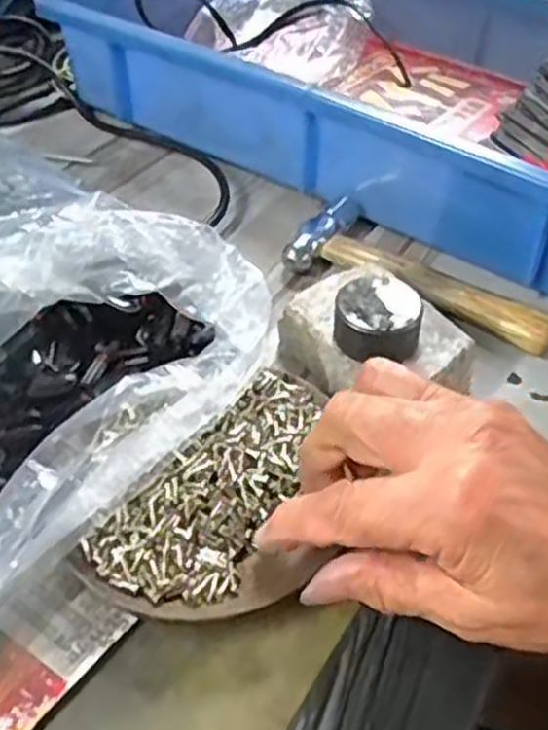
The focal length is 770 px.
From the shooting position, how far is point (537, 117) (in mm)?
420

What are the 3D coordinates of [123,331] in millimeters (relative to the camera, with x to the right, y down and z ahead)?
(-69, -17, 368)

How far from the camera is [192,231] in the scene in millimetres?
338

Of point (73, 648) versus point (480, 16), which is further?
point (480, 16)

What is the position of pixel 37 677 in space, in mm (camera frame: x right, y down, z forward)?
(-73, 97, 268)

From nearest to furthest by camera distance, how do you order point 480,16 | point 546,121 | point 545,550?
point 545,550
point 546,121
point 480,16

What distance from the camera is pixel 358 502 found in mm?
244

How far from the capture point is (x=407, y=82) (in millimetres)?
597

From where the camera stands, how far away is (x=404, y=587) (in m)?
0.25

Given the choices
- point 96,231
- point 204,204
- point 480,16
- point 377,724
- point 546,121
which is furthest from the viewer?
point 480,16

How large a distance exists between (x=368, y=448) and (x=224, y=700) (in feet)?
0.30

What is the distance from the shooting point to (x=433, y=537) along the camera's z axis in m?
0.23

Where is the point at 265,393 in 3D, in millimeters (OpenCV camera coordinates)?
(-3, 11, 332)

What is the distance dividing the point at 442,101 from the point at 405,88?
32 mm

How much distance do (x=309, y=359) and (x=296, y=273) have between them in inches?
2.81

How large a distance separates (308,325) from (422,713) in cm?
16.5

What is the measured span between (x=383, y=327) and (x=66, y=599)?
153 millimetres

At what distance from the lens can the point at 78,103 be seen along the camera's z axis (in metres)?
0.55

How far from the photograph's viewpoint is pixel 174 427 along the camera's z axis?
1.032 feet

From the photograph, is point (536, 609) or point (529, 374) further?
point (529, 374)

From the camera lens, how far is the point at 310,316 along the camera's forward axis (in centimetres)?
35.5

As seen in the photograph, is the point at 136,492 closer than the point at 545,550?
No

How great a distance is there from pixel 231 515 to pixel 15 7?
43.1cm
